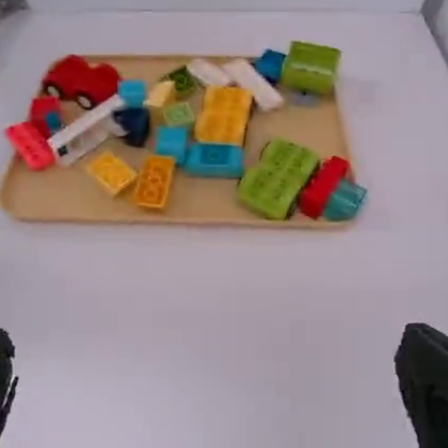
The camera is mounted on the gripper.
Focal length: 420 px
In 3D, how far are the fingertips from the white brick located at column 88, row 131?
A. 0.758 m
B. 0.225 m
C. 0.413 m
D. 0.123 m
C

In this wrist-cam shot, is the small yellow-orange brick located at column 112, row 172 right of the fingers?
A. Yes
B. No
B

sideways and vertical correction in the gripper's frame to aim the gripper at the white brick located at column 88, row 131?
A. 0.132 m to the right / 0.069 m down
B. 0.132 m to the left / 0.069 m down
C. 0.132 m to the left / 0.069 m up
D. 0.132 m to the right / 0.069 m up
B

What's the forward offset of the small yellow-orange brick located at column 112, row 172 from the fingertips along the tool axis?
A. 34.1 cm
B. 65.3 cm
A

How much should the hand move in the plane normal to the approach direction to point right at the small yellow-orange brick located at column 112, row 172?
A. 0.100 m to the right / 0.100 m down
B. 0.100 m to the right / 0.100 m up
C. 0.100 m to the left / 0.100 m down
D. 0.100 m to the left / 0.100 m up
C

